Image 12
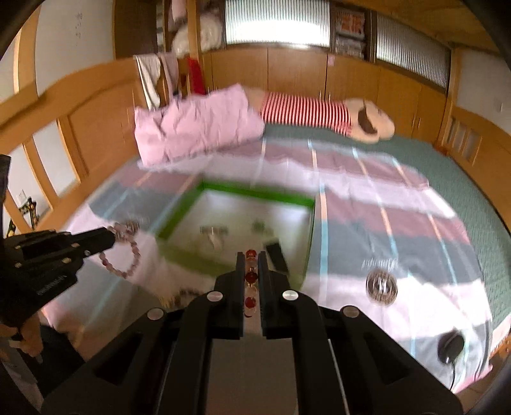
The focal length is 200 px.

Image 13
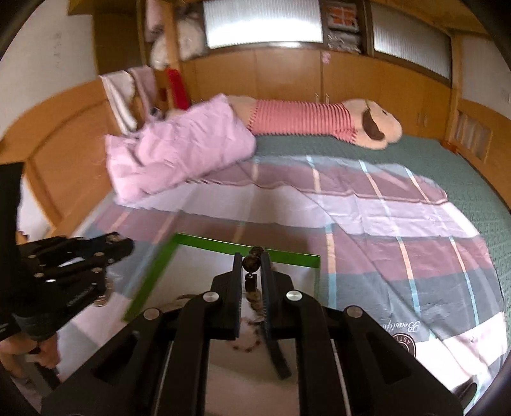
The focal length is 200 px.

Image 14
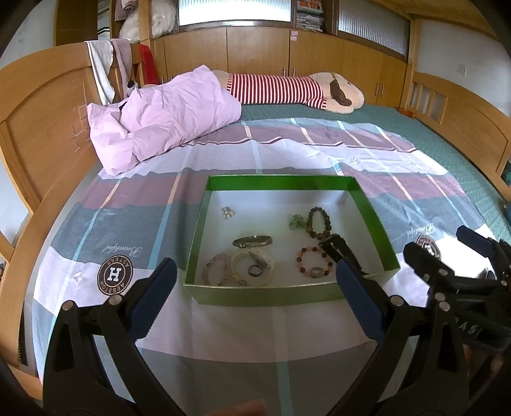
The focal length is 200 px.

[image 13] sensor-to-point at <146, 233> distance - 46.5 centimeters
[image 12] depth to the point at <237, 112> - 76.7 centimeters
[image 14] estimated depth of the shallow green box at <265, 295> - 20.7 centimeters
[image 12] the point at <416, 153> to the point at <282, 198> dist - 106.8 centimeters
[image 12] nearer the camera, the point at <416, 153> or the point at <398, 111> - the point at <416, 153>
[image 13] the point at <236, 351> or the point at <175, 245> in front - the point at <236, 351>
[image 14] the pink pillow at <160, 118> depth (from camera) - 51.9 centimeters
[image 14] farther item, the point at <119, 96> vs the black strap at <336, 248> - the point at <119, 96>
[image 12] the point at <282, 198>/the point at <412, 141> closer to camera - the point at <282, 198>
